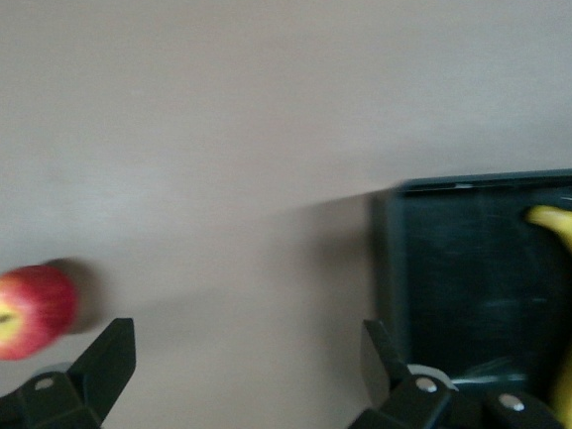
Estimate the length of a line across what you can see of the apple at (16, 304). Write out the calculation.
Real size ≈ 6.6 cm
Edges: (1, 274), (39, 350)
Size in pixels = √((39 − 1)² + (350 − 274)²) = 85 px
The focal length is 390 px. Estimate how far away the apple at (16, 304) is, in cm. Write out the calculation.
Distance from the camera = focal length × real size / size in pixels = 390 × 6.6 / 85 = 30.3 cm
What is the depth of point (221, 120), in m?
0.34
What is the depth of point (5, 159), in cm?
34.6
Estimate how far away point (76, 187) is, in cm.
34.6
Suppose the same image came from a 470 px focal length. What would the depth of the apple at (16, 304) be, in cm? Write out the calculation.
Distance from the camera = focal length × real size / size in pixels = 470 × 6.6 / 85 = 36.5 cm
